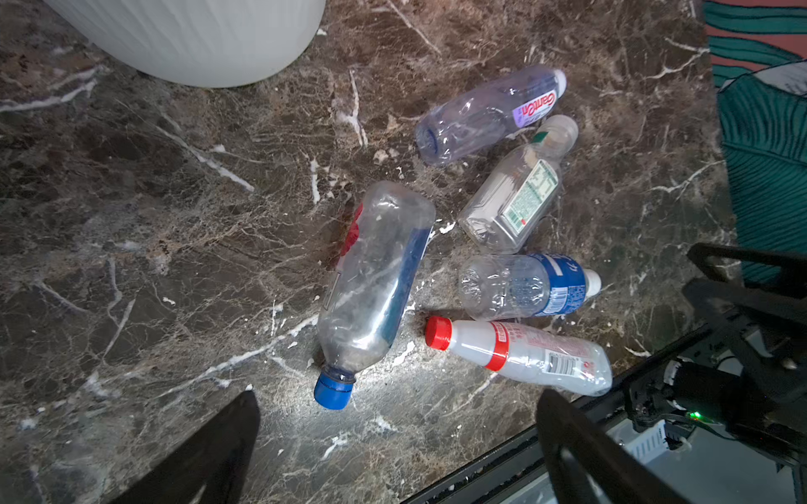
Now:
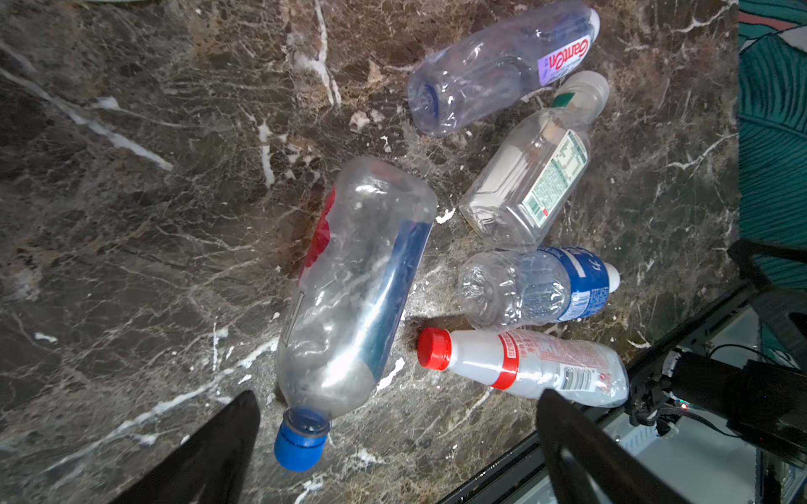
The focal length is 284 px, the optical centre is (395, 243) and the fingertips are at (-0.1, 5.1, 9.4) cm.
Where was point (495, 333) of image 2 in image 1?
[488, 320]
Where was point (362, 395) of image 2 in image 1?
[379, 360]
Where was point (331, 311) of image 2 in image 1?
[357, 297]
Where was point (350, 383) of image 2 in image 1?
[371, 352]
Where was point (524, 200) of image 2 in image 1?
[504, 212]
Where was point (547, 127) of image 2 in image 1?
[529, 158]
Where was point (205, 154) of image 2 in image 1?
[275, 180]
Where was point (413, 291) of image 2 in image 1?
[421, 286]
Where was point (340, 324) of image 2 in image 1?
[363, 307]
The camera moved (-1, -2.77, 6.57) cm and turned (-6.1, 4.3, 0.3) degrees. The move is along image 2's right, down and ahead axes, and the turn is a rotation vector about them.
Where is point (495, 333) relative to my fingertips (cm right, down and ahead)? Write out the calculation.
Same point in image 1: (488, 320)
Lens distortion: small
Without the rotation = (488, 320) rotated by (6.1, -4.3, -0.3) degrees = (463, 287)
Disparity in y = 287 - 333 = -46 px
Pixels from centre = 287 - 243 = 44 px
Depth = (focal length × move down - pixels from centre × move ahead) / disparity = (284 × (-2.77) - 44 × 6.57) / (-46) = (-786.68 - 289.08) / (-46) = -1075.76 / (-46) = 23.4 cm
Right of the camera ≈ 8.3 cm
Down from the camera ≈ 7.0 cm
Offset = (right, down, depth) - fingertips = (8.3, 7.0, 23.4) - (-0.1, 5.1, 9.4) = (8.4, 1.9, 14.0) cm
Between the fingers? no
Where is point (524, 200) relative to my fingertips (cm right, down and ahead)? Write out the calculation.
Same point in image 1: (504, 212)
Lens distortion: small
Without the rotation = (504, 212) rotated by (6.1, -4.3, -0.3) degrees = (482, 182)
Disparity in x = 482 - 524 = -42 px
Pixels from centre = 482 - 395 = 87 px
Depth = (focal length × move right - pixels from centre × move ahead) / disparity = (284 × (-1) - 87 × 6.57) / (-42) = (-284 - 571.59) / (-42) = -855.59 / (-42) = 20.4 cm
Right of the camera ≈ 9.3 cm
Down from the camera ≈ -2.8 cm
Offset = (right, down, depth) - fingertips = (9.3, -2.8, 20.4) - (-0.1, 5.1, 9.4) = (9.4, -7.9, 11.0) cm
Between the fingers? no
